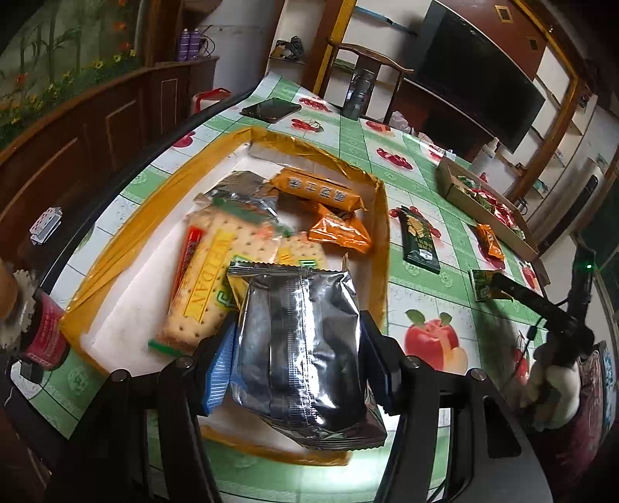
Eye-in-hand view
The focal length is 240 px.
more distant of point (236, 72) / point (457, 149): point (457, 149)
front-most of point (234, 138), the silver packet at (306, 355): the silver packet at (306, 355)
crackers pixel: (208, 279)
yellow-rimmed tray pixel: (380, 216)
